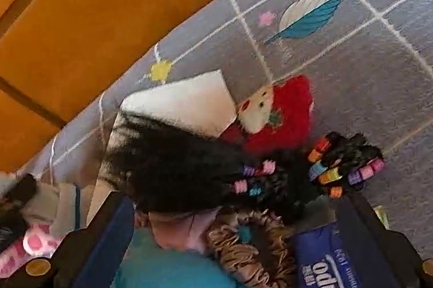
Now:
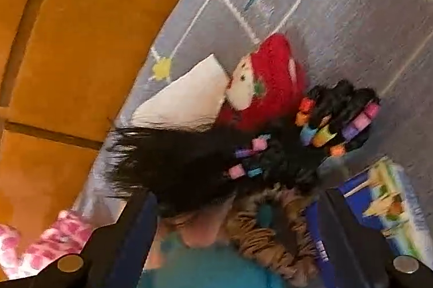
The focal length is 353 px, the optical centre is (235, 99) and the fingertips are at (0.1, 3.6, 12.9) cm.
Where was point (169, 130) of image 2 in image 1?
[179, 128]
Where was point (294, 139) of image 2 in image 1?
[302, 172]
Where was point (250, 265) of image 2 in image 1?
[223, 278]
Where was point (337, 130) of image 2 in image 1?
[344, 173]
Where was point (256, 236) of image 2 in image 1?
[240, 251]
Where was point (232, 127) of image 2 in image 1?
[239, 146]
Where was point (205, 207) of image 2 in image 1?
[189, 213]
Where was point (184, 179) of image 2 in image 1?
[176, 180]
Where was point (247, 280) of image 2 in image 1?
out of view
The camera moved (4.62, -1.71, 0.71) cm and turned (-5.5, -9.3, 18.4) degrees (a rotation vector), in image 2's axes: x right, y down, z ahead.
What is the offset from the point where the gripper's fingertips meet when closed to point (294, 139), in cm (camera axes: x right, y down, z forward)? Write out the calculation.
In image 1: (302, 172)
Lens distortion: small
With the camera's turn undone = (302, 172) rotated by (5.5, 9.3, -18.4) degrees = (377, 105)
Shift in x = 377 - 294 = 83 px
Pixels from centre = 377 - 235 = 142 px
Depth = (focal length * move right - pixels from centre * move ahead) / shift = (353 * 4.62 - 142 * 0.71) / 83 = (1630.86 - 100.82) / 83 = 1530.04 / 83 = 18.4 cm
Right of the camera = (x - centre x) * depth / focal length = (294 - 235) * 18.4 / 353 = 3.1 cm
Down from the camera = (y - centre y) * depth / focal length = (139 - 99) * 18.4 / 353 = 2.1 cm
From the fingertips = (right, down, depth) - fingertips = (3.1, 2.1, 18.4) - (0.1, 3.6, 12.9) = (3.0, -1.5, 5.5) cm
Between the fingers? no
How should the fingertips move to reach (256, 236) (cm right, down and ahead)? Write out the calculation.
In image 1: (240, 251)
Lens distortion: large, but it mostly cancels out here
With the camera's turn undone = (240, 251) rotated by (5.5, 9.3, -18.4) degrees = (338, 198)
Shift in x = 338 - 256 = 82 px
Pixels from centre = 338 - 235 = 103 px
Depth = (focal length * move right - pixels from centre * move ahead) / shift = (353 * 4.62 - 103 * 0.71) / 82 = (1630.86 - 73.13) / 82 = 1557.73 / 82 = 19.0 cm
Right of the camera ≈ 1.2 cm
Down from the camera ≈ 7.8 cm
From the fingertips = (right, down, depth) - fingertips = (1.2, 7.8, 19.0) - (0.1, 3.6, 12.9) = (1.1, 4.2, 6.1) cm
Between the fingers? no
